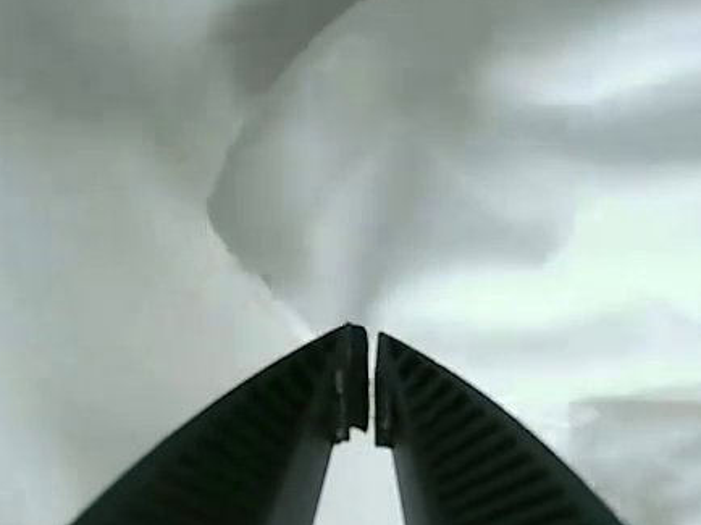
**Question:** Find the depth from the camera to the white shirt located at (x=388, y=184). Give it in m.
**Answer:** Approx. 0.176 metres.

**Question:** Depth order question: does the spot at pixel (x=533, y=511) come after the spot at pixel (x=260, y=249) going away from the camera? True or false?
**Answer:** False.

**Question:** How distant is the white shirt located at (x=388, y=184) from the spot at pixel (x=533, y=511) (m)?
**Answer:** Approx. 0.102 metres.

